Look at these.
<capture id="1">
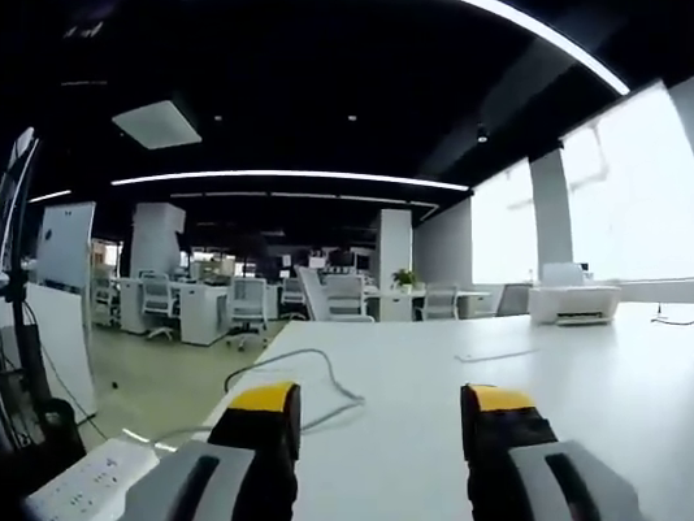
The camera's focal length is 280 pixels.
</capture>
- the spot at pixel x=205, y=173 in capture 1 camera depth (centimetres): 394
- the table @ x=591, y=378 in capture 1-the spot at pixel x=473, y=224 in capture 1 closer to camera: table @ x=591, y=378 in capture 1
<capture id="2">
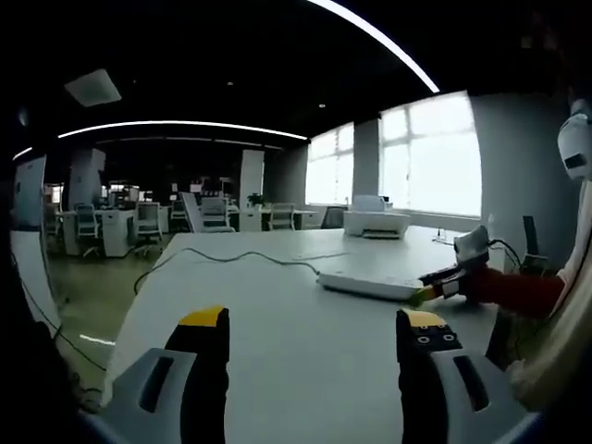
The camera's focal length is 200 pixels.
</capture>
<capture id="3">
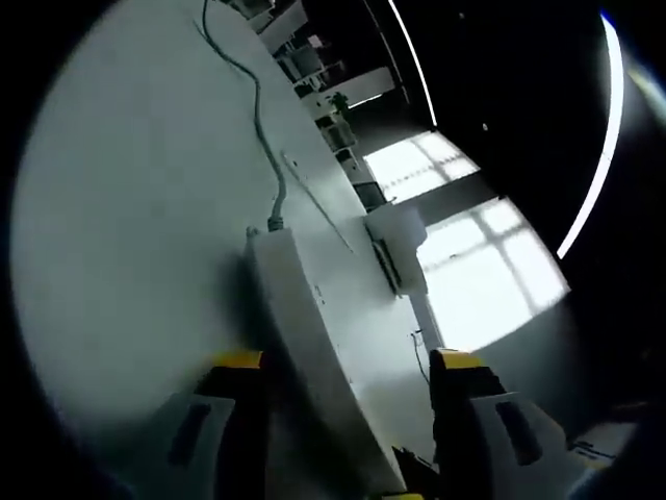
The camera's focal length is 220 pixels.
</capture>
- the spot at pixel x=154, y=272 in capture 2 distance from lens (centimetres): 37
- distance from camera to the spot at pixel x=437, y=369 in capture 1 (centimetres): 50
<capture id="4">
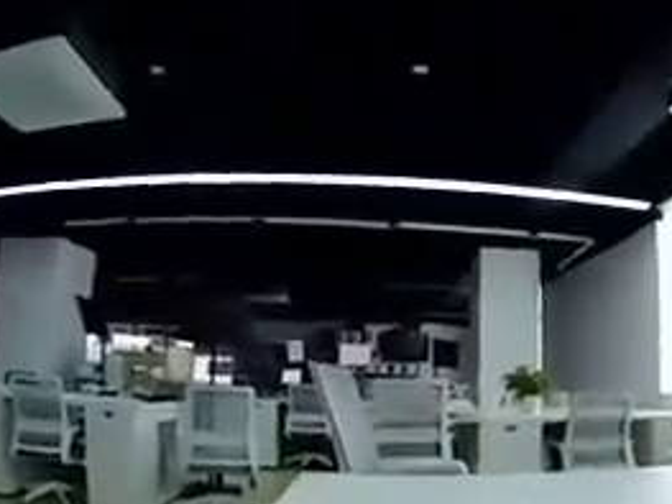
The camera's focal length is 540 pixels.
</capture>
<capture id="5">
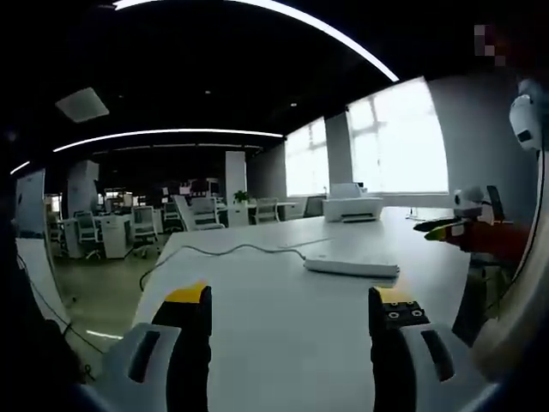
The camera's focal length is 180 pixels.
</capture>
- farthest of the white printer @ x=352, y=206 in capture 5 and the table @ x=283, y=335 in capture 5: white printer
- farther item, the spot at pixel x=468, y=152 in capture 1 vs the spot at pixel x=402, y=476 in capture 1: spot at pixel x=468, y=152 in capture 1
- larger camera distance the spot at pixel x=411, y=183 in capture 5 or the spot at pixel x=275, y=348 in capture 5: spot at pixel x=411, y=183 in capture 5
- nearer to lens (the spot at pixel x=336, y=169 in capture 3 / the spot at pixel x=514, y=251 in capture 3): spot at pixel x=336, y=169 in capture 3
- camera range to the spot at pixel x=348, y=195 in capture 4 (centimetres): 523
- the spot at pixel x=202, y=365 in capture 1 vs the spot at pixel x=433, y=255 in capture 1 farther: spot at pixel x=433, y=255 in capture 1
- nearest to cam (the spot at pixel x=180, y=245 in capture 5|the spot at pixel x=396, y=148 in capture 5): spot at pixel x=180, y=245 in capture 5
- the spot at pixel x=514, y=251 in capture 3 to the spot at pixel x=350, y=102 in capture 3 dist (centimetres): 486
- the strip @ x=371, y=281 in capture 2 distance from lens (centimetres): 37
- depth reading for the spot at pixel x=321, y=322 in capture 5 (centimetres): 23
